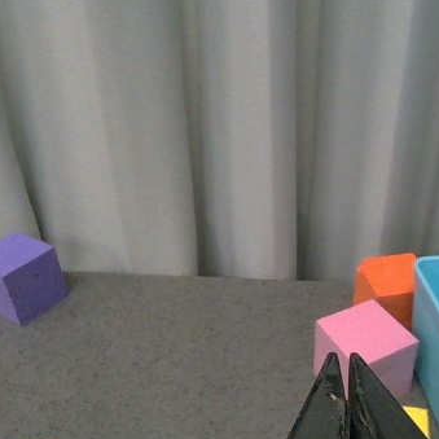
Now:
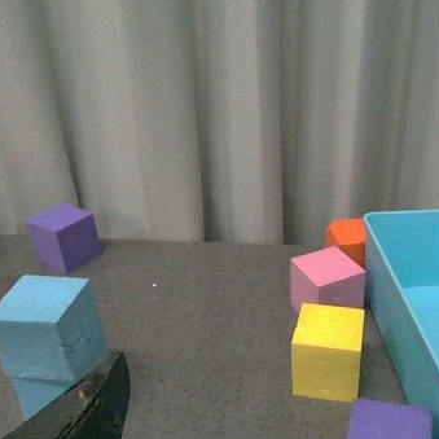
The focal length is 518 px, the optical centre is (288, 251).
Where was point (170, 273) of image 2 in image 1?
[155, 325]
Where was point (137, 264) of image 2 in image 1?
[113, 311]
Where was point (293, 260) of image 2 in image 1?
[319, 322]
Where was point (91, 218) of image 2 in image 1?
[52, 253]
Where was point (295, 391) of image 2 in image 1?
out of view
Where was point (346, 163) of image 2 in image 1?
[379, 181]
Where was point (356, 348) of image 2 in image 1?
out of view
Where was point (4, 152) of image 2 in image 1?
out of view
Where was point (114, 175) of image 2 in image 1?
[83, 194]
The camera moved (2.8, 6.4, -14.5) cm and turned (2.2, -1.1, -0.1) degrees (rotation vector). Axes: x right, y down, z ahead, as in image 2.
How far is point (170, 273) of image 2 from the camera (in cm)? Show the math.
Same point in image 1: (155, 325)
Lens distortion: small
With the camera's turn undone = (155, 325) rotated by (-2.2, 1.1, 0.1) degrees = (165, 345)
Shift in y = 345 − 273 = 72 px
Pixels from centre = 345 − 251 = 94 px
Depth = (focal length × move down − pixels from centre × move ahead) / shift = (518 × 6.4 − 94 × (-14.5)) / 72 = (3315.2 − (-1363)) / 72 = 4678.2 / 72 = 65.0 cm
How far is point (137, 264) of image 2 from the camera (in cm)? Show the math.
Same point in image 1: (113, 311)
Lens distortion: small
With the camera's turn undone = (113, 311) rotated by (-2.2, 1.1, 0.1) degrees = (123, 331)
Shift in y = 331 − 264 = 67 px
Pixels from centre = 331 − 251 = 80 px
Depth = (focal length × move down − pixels from centre × move ahead) / shift = (518 × 6.4 − 80 × (-14.5)) / 67 = (3315.2 − (-1160)) / 67 = 4475.2 / 67 = 66.8 cm
